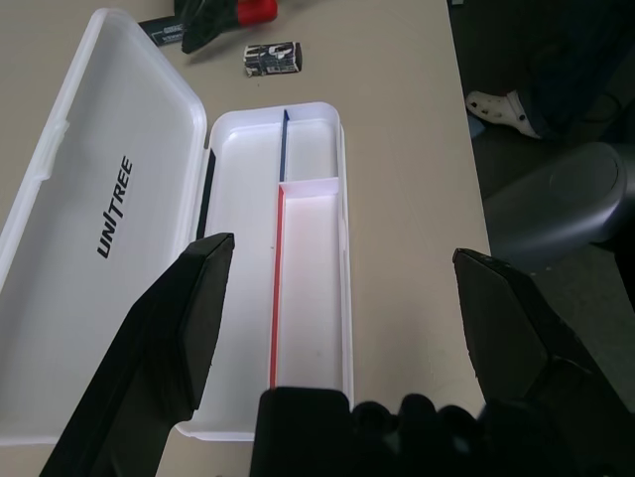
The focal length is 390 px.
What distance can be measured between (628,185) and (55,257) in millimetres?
406

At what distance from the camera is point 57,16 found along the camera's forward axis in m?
0.374

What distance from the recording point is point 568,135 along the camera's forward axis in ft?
3.522

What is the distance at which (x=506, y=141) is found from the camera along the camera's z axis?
111.8 cm

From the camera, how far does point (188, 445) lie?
0.184 metres

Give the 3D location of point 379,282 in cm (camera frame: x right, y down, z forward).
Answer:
(3.3, 2.3, 21.1)

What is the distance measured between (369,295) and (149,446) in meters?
0.146

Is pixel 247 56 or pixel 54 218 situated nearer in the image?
pixel 54 218

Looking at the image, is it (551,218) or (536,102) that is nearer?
(551,218)

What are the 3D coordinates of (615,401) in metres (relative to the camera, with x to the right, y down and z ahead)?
(0.050, 0.027, 0.066)

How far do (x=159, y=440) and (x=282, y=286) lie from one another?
0.135 metres

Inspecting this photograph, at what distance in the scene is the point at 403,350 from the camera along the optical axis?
0.634 ft

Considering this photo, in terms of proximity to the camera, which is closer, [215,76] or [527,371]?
[527,371]

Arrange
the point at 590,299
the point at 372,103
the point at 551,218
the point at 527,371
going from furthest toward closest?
1. the point at 590,299
2. the point at 551,218
3. the point at 372,103
4. the point at 527,371

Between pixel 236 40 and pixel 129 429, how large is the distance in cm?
32.6

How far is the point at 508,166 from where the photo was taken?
1083 millimetres

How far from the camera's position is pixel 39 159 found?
0.147 metres

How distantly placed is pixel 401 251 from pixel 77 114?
17.0cm

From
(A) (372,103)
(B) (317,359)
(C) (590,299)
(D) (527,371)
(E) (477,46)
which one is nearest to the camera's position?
(D) (527,371)

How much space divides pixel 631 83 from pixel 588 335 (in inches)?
30.49

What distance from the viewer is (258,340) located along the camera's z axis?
202 mm

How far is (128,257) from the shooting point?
0.189 metres

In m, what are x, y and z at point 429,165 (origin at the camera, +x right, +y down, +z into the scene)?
(0.068, -0.046, 0.239)
